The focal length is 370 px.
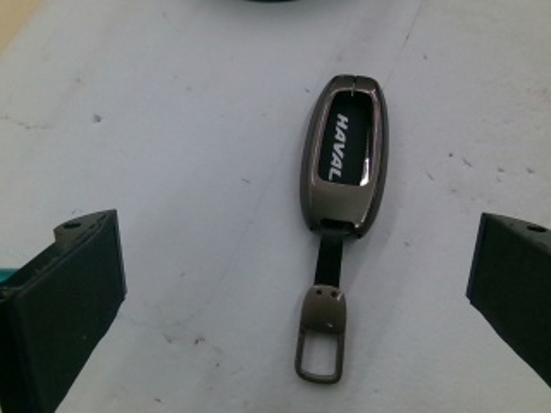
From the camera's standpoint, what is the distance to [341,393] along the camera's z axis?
16.5cm

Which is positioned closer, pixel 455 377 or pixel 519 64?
pixel 455 377

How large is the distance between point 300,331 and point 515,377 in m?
0.093

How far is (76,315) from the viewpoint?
2.76 inches

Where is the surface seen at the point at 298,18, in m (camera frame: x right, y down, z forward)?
(0.014, -0.117, 0.232)

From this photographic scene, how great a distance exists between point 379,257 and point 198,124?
122 millimetres

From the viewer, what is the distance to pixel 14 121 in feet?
0.723

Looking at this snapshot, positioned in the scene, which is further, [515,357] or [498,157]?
[498,157]

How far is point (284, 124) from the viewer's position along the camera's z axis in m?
0.208

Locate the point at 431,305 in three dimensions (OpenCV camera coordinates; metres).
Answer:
(0.071, 0.045, 0.174)

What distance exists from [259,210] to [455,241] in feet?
0.316

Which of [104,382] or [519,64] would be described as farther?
[519,64]

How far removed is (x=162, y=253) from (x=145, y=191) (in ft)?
0.120

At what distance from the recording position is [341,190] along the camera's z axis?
0.174m

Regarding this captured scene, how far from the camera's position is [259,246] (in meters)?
0.187

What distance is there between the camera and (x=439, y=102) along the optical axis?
0.680ft

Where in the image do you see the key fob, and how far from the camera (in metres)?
(343, 155), 0.181 metres

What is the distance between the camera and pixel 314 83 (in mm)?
216
